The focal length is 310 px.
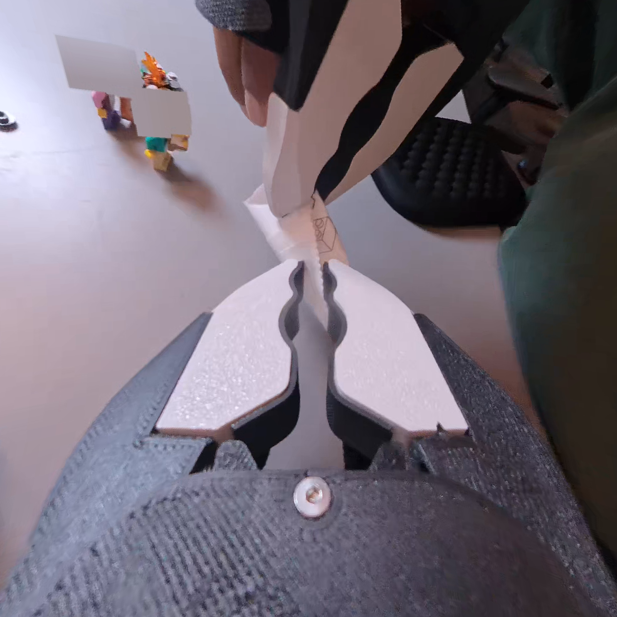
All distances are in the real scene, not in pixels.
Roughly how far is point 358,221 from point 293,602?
22.8 centimetres

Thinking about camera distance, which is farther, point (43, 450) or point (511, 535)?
point (43, 450)

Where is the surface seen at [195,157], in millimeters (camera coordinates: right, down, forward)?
(-78, -107, 211)

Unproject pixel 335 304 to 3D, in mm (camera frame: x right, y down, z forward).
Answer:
(9, -2, 99)

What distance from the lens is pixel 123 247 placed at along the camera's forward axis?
0.568 ft

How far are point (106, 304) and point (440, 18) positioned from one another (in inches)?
7.39

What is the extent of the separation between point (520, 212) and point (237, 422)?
356 millimetres

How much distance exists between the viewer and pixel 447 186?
0.26 metres

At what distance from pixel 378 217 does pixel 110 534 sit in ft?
0.80

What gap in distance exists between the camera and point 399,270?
0.774 feet

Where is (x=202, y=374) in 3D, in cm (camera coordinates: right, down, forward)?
(-2.6, 1.5, 7.8)

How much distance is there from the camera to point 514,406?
0.230 ft

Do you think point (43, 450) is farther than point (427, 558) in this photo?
Yes

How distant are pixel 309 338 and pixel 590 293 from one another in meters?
0.19

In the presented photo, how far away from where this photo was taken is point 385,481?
54 millimetres

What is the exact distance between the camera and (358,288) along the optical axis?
106 millimetres

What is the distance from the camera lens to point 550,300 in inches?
8.78

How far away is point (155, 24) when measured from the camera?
246mm

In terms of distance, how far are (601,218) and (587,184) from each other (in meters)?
0.03

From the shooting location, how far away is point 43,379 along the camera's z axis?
142 millimetres
